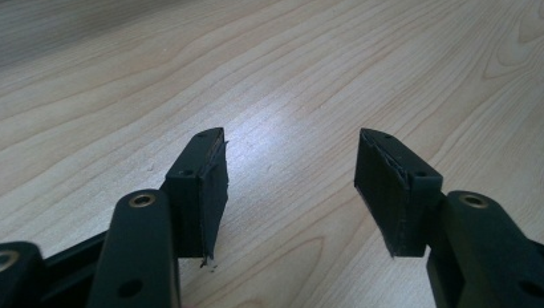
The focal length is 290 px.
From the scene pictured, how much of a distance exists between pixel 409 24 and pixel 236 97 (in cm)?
15.2

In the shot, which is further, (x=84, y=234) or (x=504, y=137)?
(x=504, y=137)

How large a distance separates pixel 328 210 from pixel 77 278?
10.5 cm

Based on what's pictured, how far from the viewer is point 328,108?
0.548 ft

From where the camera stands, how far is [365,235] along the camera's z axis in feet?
0.46

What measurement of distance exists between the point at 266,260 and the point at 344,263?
0.04m

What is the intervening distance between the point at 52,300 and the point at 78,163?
7.9 cm

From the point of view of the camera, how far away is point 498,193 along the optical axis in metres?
0.17

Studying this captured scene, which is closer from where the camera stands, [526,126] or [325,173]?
[325,173]

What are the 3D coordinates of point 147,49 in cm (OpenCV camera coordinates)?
(-6.7, -5.7, 15.6)

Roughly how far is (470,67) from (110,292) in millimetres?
255

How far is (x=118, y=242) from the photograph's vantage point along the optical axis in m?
0.06

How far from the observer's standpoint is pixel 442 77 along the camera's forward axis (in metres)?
0.20

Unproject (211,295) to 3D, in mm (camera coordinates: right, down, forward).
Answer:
(-24, 57, 116)

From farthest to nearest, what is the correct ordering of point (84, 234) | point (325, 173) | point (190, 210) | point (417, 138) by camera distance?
point (417, 138) > point (325, 173) > point (84, 234) > point (190, 210)

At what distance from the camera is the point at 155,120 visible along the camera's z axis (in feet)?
0.46

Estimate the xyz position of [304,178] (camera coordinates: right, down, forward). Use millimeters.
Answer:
(16, 12, 146)

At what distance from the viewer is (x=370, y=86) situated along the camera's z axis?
181mm

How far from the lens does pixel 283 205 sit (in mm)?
138

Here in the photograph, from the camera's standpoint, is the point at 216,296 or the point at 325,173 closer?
the point at 216,296

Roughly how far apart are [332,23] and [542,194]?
6.78 inches

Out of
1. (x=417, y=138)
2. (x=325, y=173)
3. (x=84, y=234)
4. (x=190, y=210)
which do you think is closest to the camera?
(x=190, y=210)

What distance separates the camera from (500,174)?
6.92 inches
